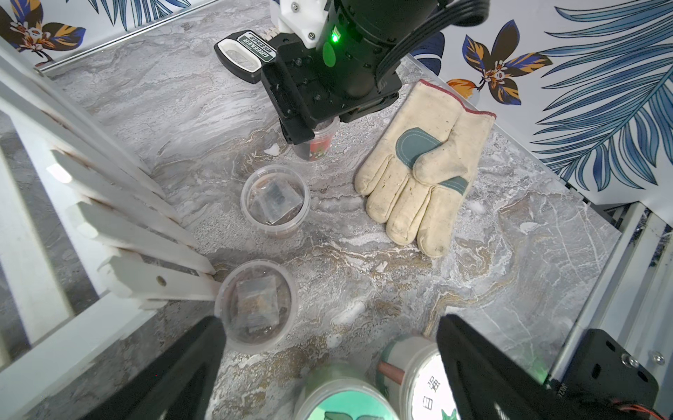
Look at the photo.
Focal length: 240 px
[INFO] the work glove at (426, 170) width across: 14.1 cm
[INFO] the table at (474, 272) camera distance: 28.7 cm
